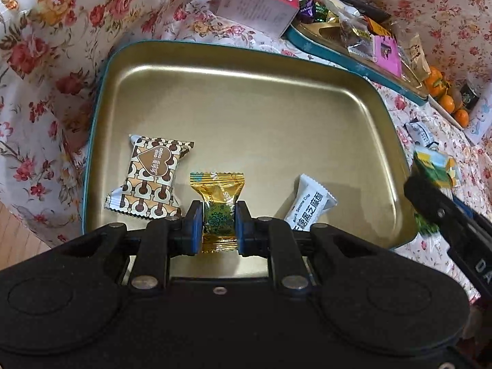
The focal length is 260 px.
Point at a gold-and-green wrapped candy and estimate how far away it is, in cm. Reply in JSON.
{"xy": [217, 207], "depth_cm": 14.5}
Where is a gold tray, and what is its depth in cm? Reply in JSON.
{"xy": [252, 88], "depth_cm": 26.4}
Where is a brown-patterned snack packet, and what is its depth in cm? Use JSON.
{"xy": [149, 177], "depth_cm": 16.6}
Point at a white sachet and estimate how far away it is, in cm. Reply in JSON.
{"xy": [309, 205], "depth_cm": 18.9}
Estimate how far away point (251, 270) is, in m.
0.180
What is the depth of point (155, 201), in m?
0.165
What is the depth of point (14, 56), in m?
0.097
